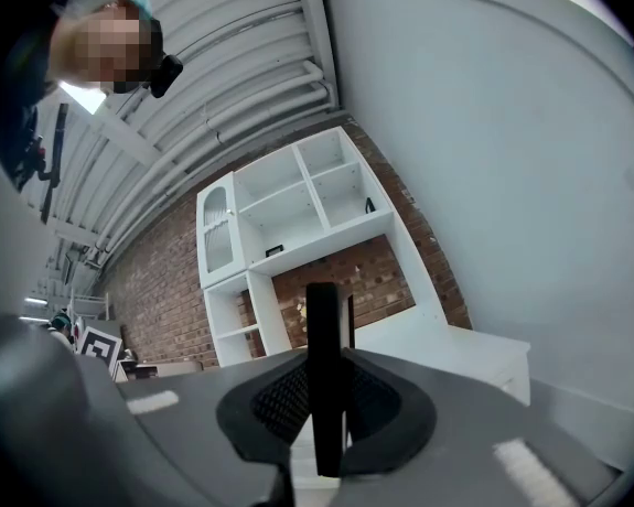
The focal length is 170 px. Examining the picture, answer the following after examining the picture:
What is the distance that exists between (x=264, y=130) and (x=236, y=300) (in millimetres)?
1387

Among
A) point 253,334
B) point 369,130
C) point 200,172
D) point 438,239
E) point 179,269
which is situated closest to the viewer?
point 438,239

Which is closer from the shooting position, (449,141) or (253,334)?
(449,141)

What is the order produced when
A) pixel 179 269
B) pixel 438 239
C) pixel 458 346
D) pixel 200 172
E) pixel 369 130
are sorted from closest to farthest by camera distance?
pixel 458 346 < pixel 438 239 < pixel 369 130 < pixel 179 269 < pixel 200 172

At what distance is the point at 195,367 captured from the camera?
0.651 feet

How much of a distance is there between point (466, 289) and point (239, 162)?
1.991 m

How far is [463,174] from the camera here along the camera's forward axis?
0.506m

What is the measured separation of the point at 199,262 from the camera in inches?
30.87

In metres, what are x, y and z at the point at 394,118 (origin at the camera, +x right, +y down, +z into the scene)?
(0.436, -0.804, 0.773)

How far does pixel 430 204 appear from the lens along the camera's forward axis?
813 mm

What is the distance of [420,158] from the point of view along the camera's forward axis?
2.404ft

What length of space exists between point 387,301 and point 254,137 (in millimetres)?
1652

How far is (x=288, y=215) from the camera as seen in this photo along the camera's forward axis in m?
0.983

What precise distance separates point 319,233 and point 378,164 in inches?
27.72

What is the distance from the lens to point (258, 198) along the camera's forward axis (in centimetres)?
111.0

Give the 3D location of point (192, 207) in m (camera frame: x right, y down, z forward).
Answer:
(-1.195, -0.450, 1.386)

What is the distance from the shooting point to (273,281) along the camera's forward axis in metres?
1.001

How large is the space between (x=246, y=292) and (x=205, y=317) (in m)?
0.422

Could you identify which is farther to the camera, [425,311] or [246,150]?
[246,150]

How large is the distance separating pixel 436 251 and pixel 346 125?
51.17 inches

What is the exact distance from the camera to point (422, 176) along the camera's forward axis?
0.781 metres

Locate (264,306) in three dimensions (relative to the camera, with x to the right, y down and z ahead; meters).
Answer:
(-0.244, 0.242, 0.721)

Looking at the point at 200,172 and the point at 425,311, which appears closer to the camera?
the point at 425,311
